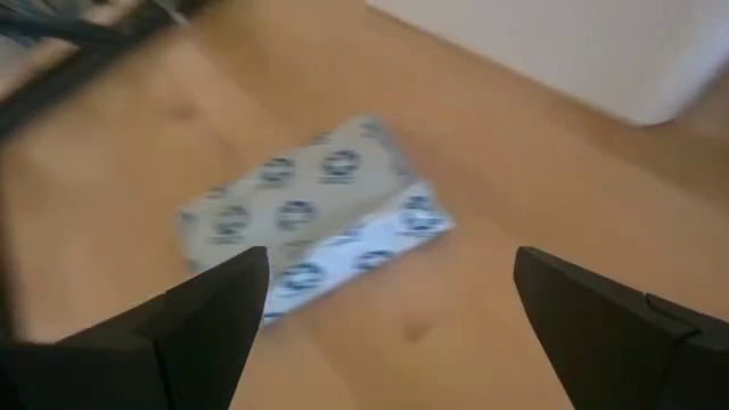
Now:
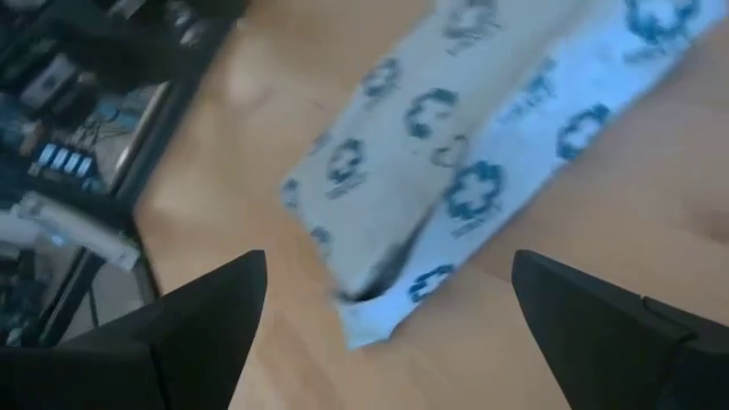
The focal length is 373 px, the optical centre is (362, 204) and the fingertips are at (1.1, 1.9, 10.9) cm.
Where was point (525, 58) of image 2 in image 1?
[353, 212]
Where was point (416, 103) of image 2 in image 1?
[288, 205]
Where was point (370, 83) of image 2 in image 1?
[267, 170]
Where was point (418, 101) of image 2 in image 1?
[290, 204]
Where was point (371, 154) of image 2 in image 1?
[251, 225]
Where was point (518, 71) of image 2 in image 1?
[346, 218]
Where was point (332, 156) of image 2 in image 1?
[222, 211]
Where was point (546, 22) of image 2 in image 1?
[374, 193]
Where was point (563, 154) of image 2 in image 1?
[361, 266]
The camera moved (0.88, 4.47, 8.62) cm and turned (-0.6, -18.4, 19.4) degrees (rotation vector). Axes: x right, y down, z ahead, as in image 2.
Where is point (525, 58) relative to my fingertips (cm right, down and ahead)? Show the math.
Match in image 1: (353, 212)
Lens distortion: small
With the camera's turn undone = (353, 212) rotated by (0.6, 18.4, -19.4) degrees = (476, 190)
Disparity in y = 190 − 58 = 132 px
Pixels from centre = 190 − 204 = -14 px
Depth = (focal length × move down − pixels from centre × move ahead) ÷ disparity = (373 × 4.47 − (-14) × 8.62) ÷ 132 = (1667.31 − (-120.68)) ÷ 132 = 1787.99 ÷ 132 = 13.5 cm
Right of the camera = (x − centre x) × depth ÷ focal length = (525 − 362) × 13.5 ÷ 373 = 5.9 cm
Down from the camera = (y − centre y) × depth ÷ focal length = (58 − 204) × 13.5 ÷ 373 = -5.3 cm
Offset = (right, down, depth) − fingertips = (5.9, -5.3, 13.5) − (1.1, 1.9, 10.9) = (4.8, -7.2, 2.6) cm
Is that point where the fingertips would close? no
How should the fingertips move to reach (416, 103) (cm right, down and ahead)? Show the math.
Match in image 1: (288, 205)
Lens distortion: small
With the camera's turn undone = (288, 205) rotated by (0.6, 18.4, -19.4) degrees = (411, 205)
Disparity in y = 205 − 103 = 102 px
Pixels from centre = 205 − 204 = 1 px
Depth = (focal length × move down − pixels from centre × move ahead) ÷ disparity = (373 × 4.47 − 1 × 8.62) ÷ 102 = (1667.31 − 8.62) ÷ 102 = 1658.69 ÷ 102 = 16.3 cm
Right of the camera = (x − centre x) × depth ÷ focal length = (416 − 362) × 16.3 ÷ 373 = 2.4 cm
Down from the camera = (y − centre y) × depth ÷ focal length = (103 − 204) × 16.3 ÷ 373 = -4.4 cm
Offset = (right, down, depth) − fingertips = (2.4, -4.4, 16.3) − (1.1, 1.9, 10.9) = (1.3, -6.3, 5.4) cm
Is that point where the fingertips would close? no
